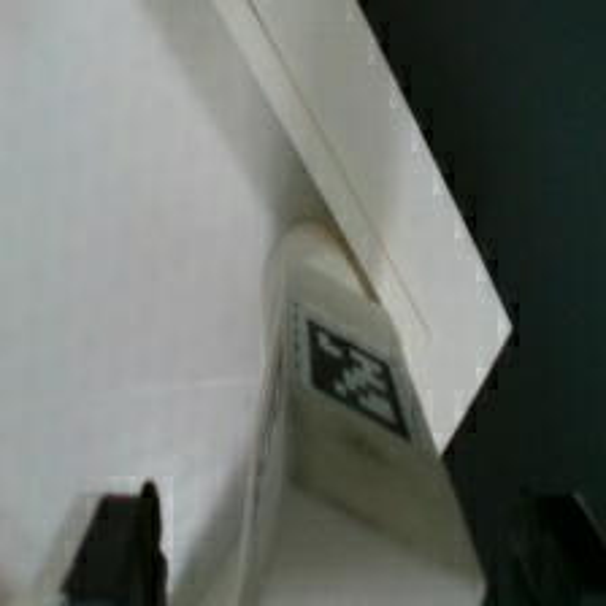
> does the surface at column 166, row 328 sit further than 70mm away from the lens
Yep
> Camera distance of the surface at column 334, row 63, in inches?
That's 4.6in.
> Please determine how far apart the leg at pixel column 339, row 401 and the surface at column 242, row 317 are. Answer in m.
Around 0.077m.
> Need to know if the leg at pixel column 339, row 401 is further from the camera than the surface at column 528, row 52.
Nope
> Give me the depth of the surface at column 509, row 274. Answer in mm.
I'd say 167mm.
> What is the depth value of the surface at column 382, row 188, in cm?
The camera is 12.4cm from the surface at column 382, row 188.
